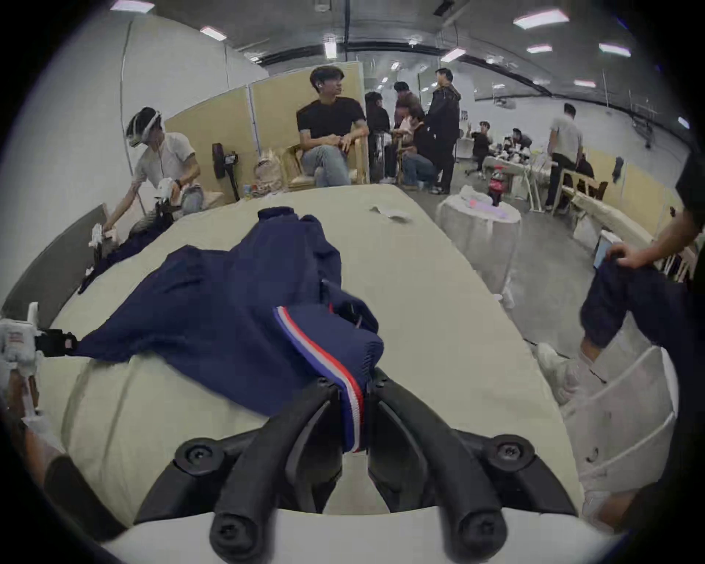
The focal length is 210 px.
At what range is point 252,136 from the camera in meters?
1.464

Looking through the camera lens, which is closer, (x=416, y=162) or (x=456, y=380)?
(x=456, y=380)

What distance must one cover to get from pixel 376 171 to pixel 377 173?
0.116 ft

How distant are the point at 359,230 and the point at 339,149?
2.960 ft

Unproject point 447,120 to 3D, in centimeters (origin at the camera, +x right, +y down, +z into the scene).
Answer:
(110.8, -188.4, 178.2)

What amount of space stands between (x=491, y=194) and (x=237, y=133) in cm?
204.8

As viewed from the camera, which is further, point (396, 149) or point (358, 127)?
point (396, 149)

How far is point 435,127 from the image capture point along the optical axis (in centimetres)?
190.4

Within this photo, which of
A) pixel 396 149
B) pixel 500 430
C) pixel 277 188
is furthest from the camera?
pixel 396 149

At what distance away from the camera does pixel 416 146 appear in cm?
217.8

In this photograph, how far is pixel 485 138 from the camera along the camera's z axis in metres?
2.849

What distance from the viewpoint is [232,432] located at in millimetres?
156

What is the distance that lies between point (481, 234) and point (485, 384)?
1.963 ft

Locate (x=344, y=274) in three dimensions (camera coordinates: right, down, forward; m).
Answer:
(-0.013, -0.013, 0.351)

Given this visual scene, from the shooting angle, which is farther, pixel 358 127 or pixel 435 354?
pixel 358 127

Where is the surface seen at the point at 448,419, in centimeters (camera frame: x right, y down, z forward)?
(9.4, 13.4, 16.2)

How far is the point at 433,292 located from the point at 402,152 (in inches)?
104.60

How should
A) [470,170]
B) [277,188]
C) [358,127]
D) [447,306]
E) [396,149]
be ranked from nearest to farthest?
[447,306], [358,127], [277,188], [396,149], [470,170]

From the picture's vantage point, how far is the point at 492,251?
0.650m

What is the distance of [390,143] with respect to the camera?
254.9cm

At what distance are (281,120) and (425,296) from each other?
6.490ft

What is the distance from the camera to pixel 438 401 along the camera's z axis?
178mm

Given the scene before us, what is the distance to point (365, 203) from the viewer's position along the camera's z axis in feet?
2.141
